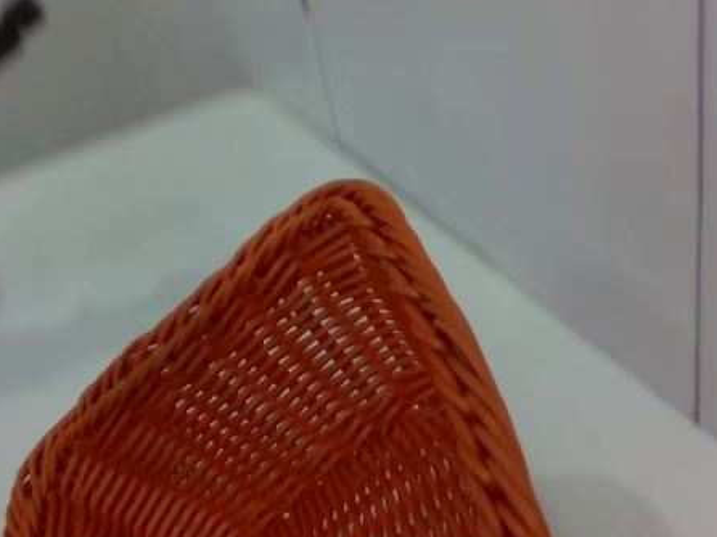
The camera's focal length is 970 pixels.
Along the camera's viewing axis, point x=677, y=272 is 44.0 cm out.
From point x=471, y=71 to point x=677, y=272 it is 16.6 cm.
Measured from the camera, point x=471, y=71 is 53.6 cm away.
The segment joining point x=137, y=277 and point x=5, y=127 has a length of 46.0 cm.
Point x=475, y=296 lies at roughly 62.1 cm from the camera.
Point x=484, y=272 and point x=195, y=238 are 24.3 cm apart.
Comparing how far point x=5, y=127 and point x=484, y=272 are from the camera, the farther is point x=5, y=127.
